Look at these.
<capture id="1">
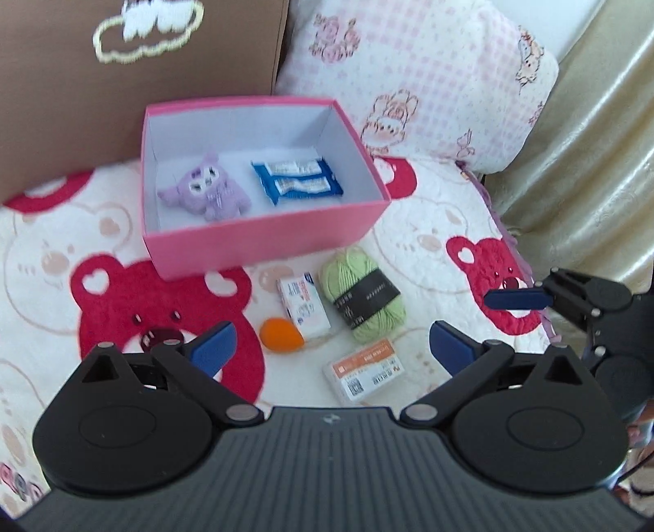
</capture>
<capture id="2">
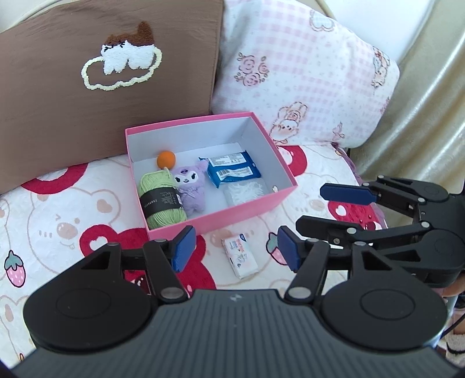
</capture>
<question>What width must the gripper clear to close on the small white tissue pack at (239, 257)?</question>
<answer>4.7 cm</answer>
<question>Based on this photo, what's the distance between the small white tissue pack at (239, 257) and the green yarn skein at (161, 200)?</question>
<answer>17.9 cm</answer>
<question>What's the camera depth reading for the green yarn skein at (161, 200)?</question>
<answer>35.0 cm</answer>
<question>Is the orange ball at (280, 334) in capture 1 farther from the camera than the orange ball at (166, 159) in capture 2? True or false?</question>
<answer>false</answer>
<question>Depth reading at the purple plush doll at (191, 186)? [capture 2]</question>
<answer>42.3 cm</answer>
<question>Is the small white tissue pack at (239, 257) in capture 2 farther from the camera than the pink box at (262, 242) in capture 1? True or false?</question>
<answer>true</answer>
